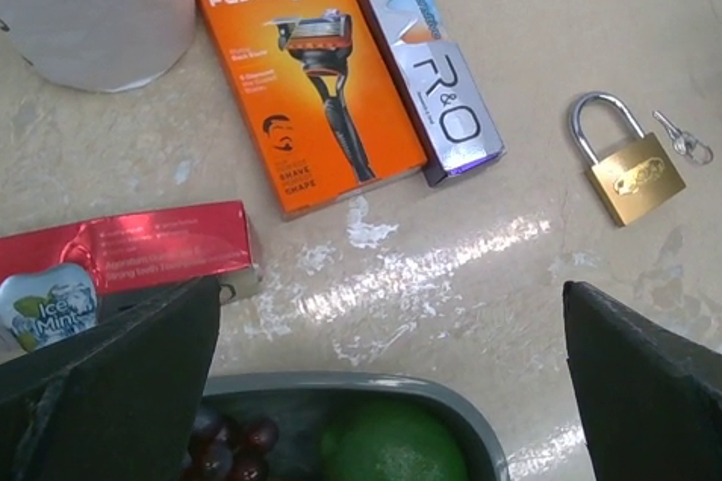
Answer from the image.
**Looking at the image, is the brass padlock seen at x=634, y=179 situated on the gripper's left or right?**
Right.

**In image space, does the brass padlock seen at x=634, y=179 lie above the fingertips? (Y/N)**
Y.

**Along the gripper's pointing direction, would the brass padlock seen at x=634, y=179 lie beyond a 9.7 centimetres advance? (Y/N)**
Y.

